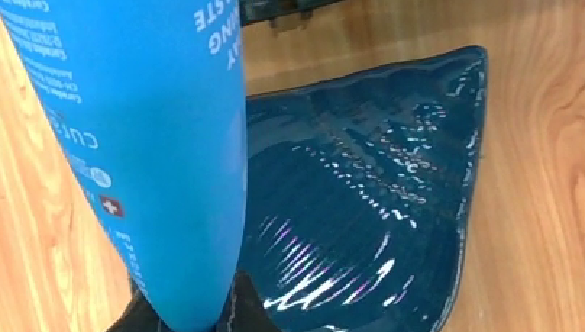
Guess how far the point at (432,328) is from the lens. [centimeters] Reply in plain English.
In camera coordinates, the point at (432,328) has a depth of 31.7 centimeters.
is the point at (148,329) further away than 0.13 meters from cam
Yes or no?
No.
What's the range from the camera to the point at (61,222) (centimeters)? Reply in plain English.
Looking through the camera, the point at (61,222) is about 33.6 centimeters away.
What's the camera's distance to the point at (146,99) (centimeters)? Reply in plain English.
Relative to the camera, the point at (146,99) sits at a depth of 6.8 centimeters.
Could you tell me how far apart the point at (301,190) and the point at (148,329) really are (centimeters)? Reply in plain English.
Measured point to point, the point at (301,190) and the point at (148,329) are 22.4 centimeters apart.
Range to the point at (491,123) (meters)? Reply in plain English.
The point at (491,123) lies at roughly 0.339 meters from the camera.
